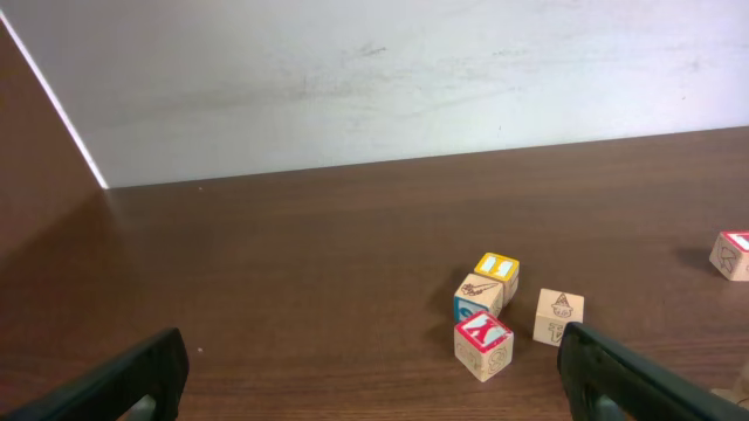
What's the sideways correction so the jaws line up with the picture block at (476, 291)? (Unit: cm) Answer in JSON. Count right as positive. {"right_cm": 8.0}
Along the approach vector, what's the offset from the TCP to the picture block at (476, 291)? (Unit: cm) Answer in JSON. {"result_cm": 17.1}
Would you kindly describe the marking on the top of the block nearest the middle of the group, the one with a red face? Its top face is red with a white shape on it.
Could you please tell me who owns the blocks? I can't tell from the photo.
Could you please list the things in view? Small blocks, a brown surface, a pale wall, dark gripper fingers
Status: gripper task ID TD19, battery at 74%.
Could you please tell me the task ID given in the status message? The task ID is TD19.
